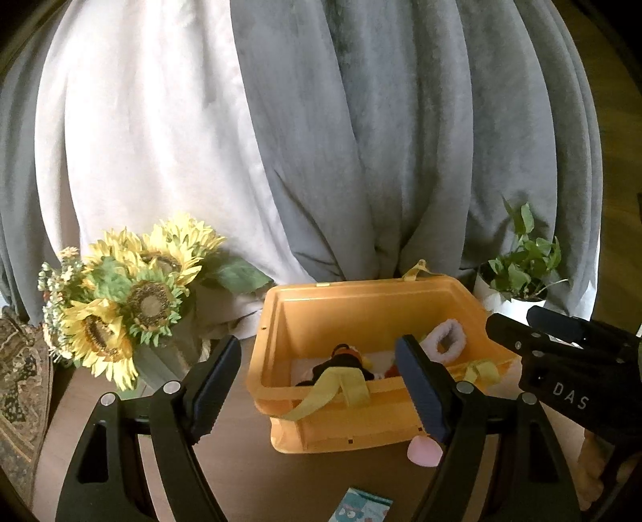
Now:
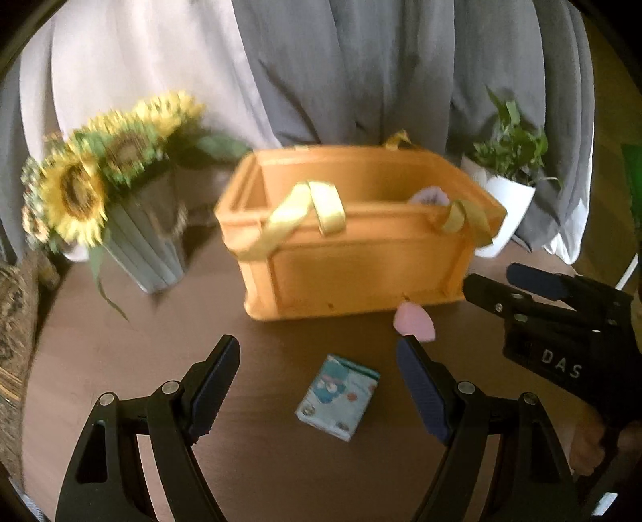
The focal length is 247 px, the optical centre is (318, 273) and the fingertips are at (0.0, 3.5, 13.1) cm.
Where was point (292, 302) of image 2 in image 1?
[315, 439]
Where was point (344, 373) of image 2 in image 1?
[362, 503]
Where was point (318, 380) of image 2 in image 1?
[340, 508]
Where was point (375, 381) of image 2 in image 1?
[388, 506]
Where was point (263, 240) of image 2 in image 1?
[294, 413]
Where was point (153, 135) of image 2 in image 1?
[175, 288]
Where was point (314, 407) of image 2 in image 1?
out of view
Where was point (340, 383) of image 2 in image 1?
[358, 510]
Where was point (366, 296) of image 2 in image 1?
[384, 430]
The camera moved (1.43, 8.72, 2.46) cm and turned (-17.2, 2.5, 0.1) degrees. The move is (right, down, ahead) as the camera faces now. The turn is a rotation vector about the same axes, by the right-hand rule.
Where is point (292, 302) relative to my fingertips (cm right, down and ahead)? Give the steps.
In image 1: (315, 439)
Lens distortion: too large to triangulate
Estimated depth ≈ 27.8 cm
Right of the camera = (x − centre x) × depth ÷ focal length = (292 − 318) × 27.8 ÷ 247 = -2.9 cm
Down from the camera = (y − centre y) × depth ÷ focal length = (302 − 273) × 27.8 ÷ 247 = 3.3 cm
Offset = (right, down, depth) − fingertips = (-2.9, 3.3, 27.8) − (0.0, 3.5, 13.1) = (-2.9, -0.2, 14.7) cm
Between the fingers? no
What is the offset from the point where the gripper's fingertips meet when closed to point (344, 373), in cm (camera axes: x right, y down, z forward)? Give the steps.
In image 1: (362, 503)
Lens distortion: too large to triangulate
Estimated depth ≈ 20.8 cm
Right of the camera ≈ 2.3 cm
Down from the camera ≈ 9.0 cm
Offset = (right, down, depth) − fingertips = (2.3, 9.0, 20.8) − (0.0, 3.5, 13.1) = (2.3, 5.5, 7.7) cm
Between the fingers? no
